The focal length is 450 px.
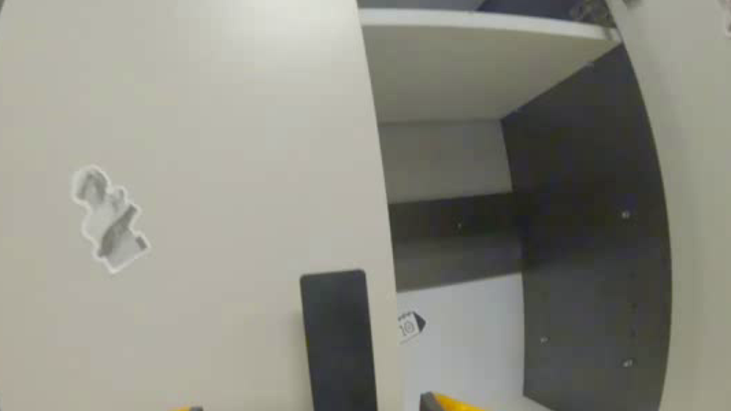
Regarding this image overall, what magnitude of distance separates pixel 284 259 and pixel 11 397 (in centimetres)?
20.8

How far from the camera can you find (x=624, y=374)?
0.361 metres

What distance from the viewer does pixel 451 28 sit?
299mm

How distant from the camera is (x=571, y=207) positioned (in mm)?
452

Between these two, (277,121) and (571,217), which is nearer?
(277,121)

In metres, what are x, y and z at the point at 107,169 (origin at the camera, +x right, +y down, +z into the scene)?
(-0.143, -0.022, 0.213)

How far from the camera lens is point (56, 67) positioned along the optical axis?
0.213m

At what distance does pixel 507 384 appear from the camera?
0.577 metres

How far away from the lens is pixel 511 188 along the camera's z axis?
0.587m

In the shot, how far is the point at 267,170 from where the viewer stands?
231 mm

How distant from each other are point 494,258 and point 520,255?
40 mm

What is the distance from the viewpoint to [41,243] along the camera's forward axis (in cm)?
19.9

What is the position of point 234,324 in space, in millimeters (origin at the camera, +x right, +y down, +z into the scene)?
(-67, 72, 217)

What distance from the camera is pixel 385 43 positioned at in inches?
12.39

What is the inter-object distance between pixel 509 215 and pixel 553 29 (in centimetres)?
32.5

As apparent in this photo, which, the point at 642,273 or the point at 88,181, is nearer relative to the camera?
the point at 88,181

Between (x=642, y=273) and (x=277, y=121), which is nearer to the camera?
(x=277, y=121)

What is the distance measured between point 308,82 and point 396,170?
1.036ft

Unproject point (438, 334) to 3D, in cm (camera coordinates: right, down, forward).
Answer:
(10.1, 19.5, 55.8)

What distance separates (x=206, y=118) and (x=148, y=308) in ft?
0.408

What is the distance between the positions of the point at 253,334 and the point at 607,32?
0.395 m
